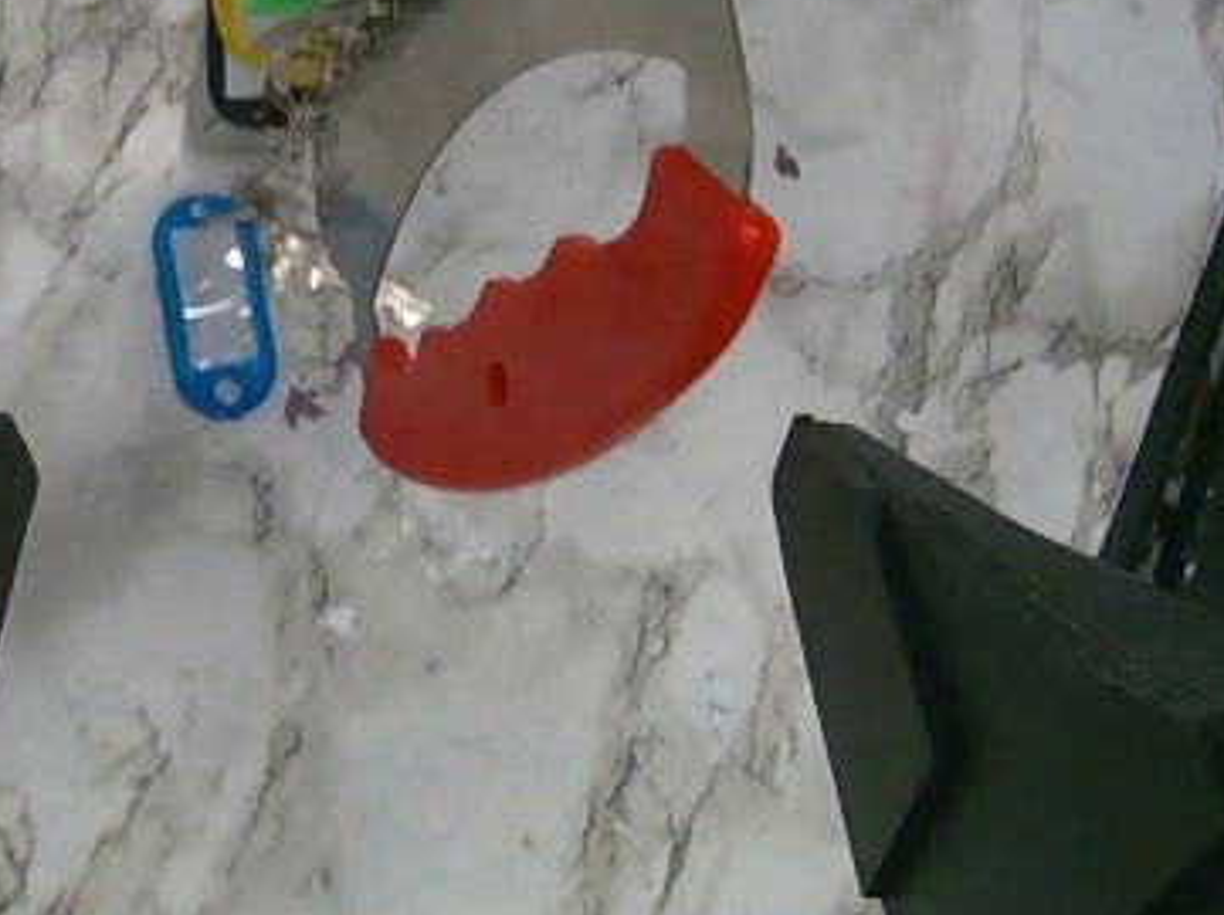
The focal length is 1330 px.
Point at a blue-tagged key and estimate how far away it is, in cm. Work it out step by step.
Location: (211, 269)
Opposite edges: (199, 193), (229, 418)
Size in the image = sqrt((229 - 199)^2 + (418 - 193)^2) = 227 px
Real size: about 5.0 cm
Distance from the camera = focal length * real size / size in the image = 1330 * 5.0 / 227 = 29.3 cm
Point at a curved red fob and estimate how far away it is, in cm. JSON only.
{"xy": [564, 357], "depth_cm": 15.9}
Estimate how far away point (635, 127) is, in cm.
34.3
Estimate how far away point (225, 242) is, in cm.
29.1
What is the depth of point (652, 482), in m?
0.321
